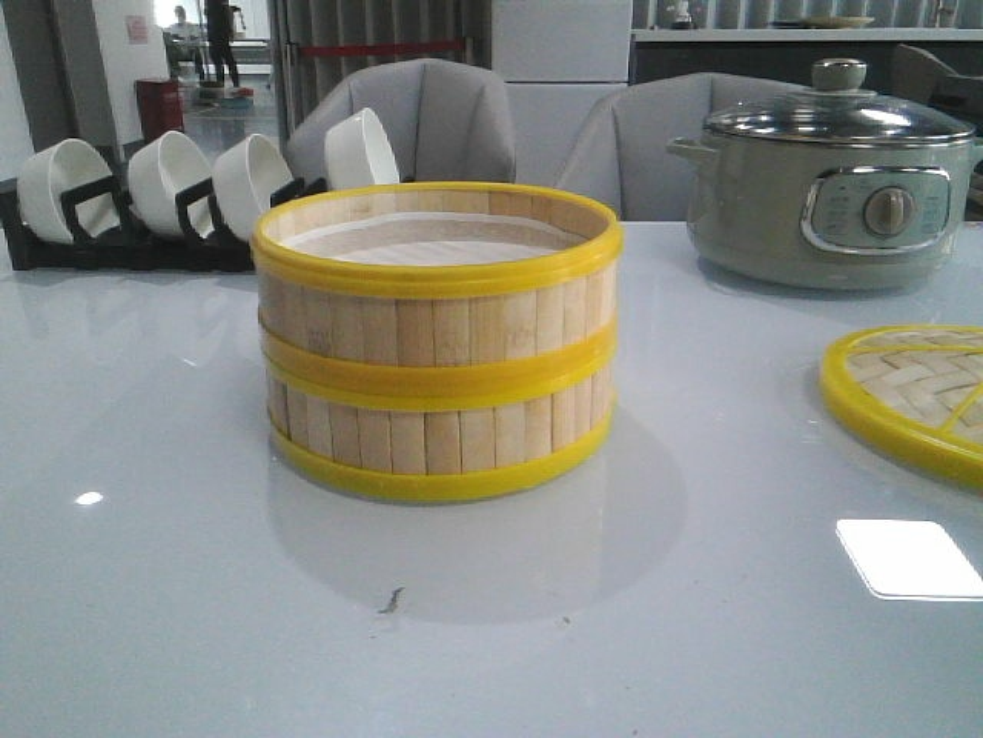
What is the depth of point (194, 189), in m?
0.850
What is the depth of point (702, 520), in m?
0.392
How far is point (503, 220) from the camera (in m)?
0.552
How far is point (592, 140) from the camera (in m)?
1.073
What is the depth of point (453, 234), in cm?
55.9
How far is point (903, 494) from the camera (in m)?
0.412
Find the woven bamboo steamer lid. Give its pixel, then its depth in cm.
(914, 389), 45.8 cm
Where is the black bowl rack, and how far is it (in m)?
(100, 236), 0.840 m
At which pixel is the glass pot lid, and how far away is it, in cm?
(837, 106), 69.9 cm
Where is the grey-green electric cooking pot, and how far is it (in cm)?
(784, 216), 65.9 cm
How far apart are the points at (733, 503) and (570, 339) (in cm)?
12.5
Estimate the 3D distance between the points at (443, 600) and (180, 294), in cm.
51.3
